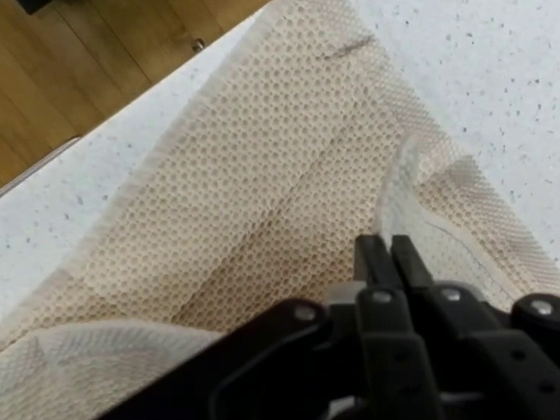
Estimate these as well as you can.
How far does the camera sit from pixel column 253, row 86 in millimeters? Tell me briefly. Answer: 280mm or so.
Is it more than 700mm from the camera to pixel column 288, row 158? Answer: no
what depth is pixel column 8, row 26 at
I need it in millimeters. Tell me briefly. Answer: About 1012mm.
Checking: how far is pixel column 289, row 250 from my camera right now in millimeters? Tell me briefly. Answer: It's roughly 307mm from the lens.
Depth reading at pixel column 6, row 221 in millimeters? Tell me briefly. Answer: About 274mm from the camera.
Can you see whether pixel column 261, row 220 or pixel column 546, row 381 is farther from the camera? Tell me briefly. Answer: Pixel column 261, row 220.
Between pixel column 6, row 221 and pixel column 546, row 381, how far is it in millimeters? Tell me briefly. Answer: The distance is about 258mm.
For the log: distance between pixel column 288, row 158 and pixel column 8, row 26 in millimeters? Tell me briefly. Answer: 927mm
